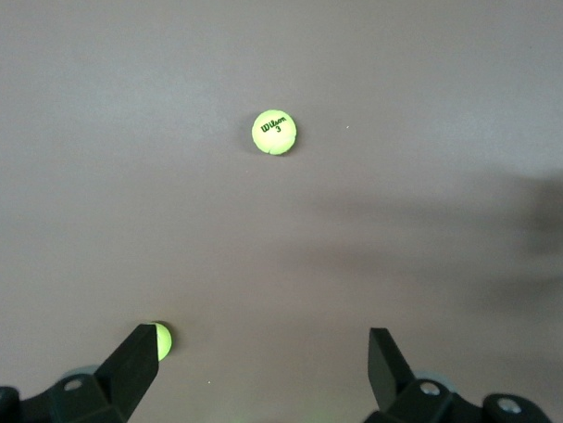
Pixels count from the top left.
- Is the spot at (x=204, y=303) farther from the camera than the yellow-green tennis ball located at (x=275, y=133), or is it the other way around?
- It's the spot at (x=204, y=303).
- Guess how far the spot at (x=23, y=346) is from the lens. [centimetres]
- 66.9 centimetres.
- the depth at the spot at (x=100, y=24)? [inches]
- Close to 22.6 inches.
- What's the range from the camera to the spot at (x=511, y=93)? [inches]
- Roughly 23.2 inches from the viewpoint.
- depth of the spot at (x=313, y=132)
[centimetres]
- 60.1 centimetres from the camera.
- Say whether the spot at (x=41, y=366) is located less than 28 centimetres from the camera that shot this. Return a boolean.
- false
